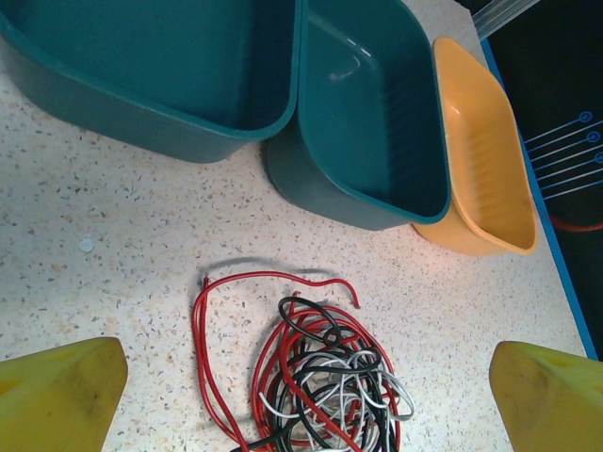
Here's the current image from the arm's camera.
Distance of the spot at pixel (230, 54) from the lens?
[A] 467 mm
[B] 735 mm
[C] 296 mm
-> [C] 296 mm
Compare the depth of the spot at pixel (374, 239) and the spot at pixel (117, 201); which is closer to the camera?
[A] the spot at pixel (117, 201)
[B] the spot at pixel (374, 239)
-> [A] the spot at pixel (117, 201)
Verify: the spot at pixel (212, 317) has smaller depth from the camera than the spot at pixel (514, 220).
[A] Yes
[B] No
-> [A] Yes
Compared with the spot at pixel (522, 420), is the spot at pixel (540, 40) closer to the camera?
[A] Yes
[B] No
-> [B] No
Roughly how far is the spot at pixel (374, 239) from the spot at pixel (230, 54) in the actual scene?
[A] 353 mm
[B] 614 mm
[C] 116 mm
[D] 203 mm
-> [D] 203 mm
